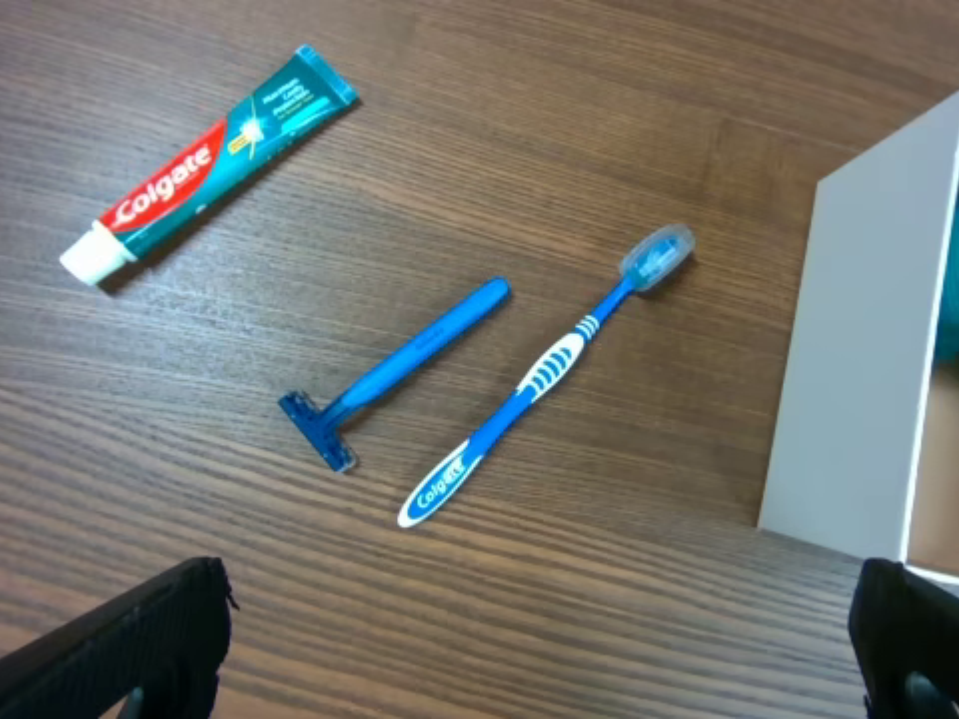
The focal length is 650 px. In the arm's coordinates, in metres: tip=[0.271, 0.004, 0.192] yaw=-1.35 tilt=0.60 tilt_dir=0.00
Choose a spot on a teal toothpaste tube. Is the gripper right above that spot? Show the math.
Teal toothpaste tube: at (306, 92)
Where the gripper would land: (473, 492)
Error right in the picture ≈ -0.082 m
Error up in the picture ≈ 0.180 m
Picture right, in the arm's axes = (cos(yaw), sin(yaw)) = (cos(-1.35), sin(-1.35)) = (0.219, -0.976)
Picture up, in the arm's axes = (-sin(yaw), cos(yaw)) = (0.976, 0.219)
Move = error right * picture right + error up * picture up = -0.082 * (0.219, -0.976) + 0.180 * (0.976, 0.219) = (0.158, 0.119) m
New position = tip + move = (0.271, 0.004) + (0.158, 0.119) = (0.429, 0.123) m
Length of the move = sqrt(0.158^2 + 0.119^2) = 0.198 m
Lined up (within 0.02 m)? 0.198 >= 0.02, so no
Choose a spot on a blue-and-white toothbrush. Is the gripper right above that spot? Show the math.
Blue-and-white toothbrush: at (666, 248)
Where the gripper would land: (473, 492)
Error right in the picture ≈ 0.085 m
Error up in the picture ≈ 0.114 m
Picture right, in the arm's axes = (cos(yaw), sin(yaw)) = (cos(-1.35), sin(-1.35)) = (0.219, -0.976)
Picture up, in the arm's axes = (-sin(yaw), cos(yaw)) = (0.976, 0.219)
Move = error right * picture right + error up * picture up = 0.085 * (0.219, -0.976) + 0.114 * (0.976, 0.219) = (0.130, -0.058) m
New position = tip + move = (0.271, 0.004) + (0.130, -0.058) = (0.401, -0.054) m
Length of the move = sqrt(0.130^2 + (-0.058)^2) = 0.142 m
Lined up (within 0.02 m)? 0.142 >= 0.02, so no
